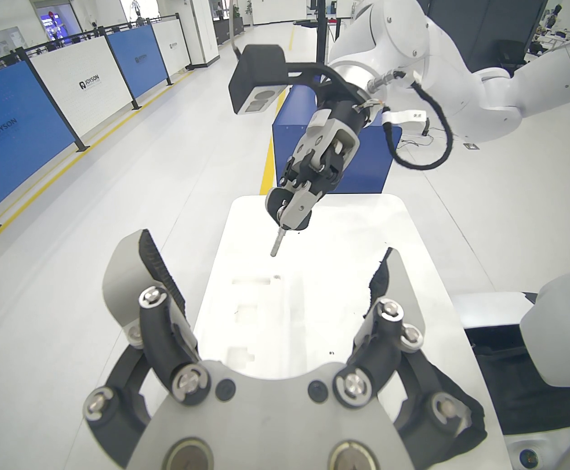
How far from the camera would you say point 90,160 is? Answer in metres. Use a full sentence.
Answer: Seen from the camera, point 90,160 lies at a depth of 2.276 metres.
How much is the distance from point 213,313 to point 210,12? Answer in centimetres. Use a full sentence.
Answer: Measured point to point, point 213,313 and point 210,12 are 643.1 centimetres apart.
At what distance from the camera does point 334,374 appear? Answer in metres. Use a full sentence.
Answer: The depth of point 334,374 is 0.063 metres.
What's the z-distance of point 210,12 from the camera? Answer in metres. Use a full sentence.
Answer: Point 210,12 lies at roughly 4.304 metres from the camera.
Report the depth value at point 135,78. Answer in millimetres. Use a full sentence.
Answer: Point 135,78 sits 3183 millimetres from the camera.
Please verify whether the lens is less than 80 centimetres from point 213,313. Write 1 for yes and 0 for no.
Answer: 1
